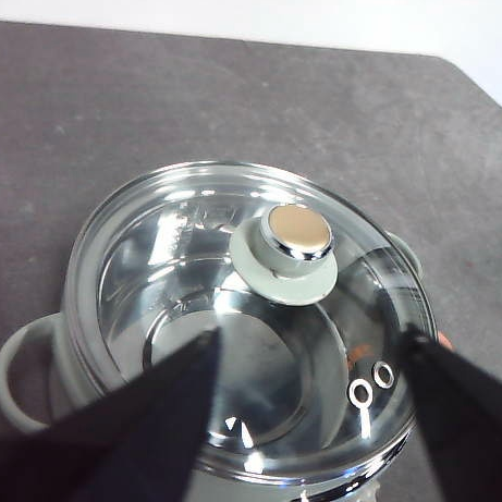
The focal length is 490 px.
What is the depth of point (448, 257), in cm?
63.8
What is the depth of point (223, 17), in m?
0.791
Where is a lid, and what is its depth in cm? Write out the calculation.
Location: (246, 251)
Opposite edges: (99, 207), (407, 430)
Span in pixels = √((407 − 99)² + (430 − 207)²) = 380 px
True span ≈ 23.8 cm
Distance from the camera = focal length × true span ÷ span in pixels = 490 × 23.8 ÷ 380 = 30.7 cm
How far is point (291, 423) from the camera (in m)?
0.386
